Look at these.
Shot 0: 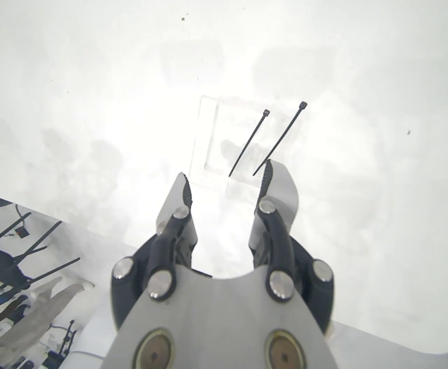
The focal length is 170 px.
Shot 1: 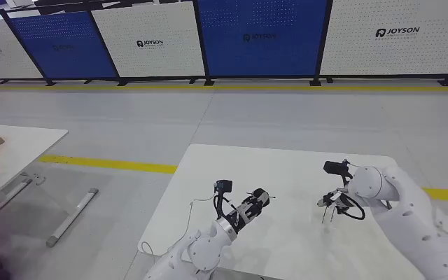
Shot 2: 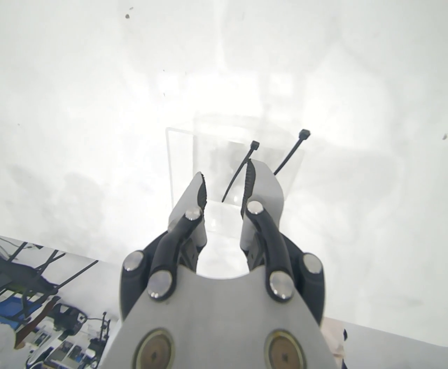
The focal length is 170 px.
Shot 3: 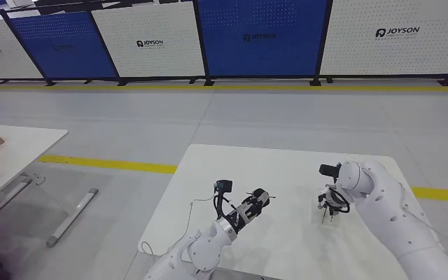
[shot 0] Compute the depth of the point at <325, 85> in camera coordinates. 5.9 inches
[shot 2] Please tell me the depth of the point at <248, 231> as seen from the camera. 3.3 inches
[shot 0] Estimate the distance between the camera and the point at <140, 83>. 7.6 inches
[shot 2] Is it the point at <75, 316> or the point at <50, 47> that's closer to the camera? the point at <50, 47>
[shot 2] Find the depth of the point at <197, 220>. 3.2 inches
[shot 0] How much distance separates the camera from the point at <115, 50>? 7.3 inches
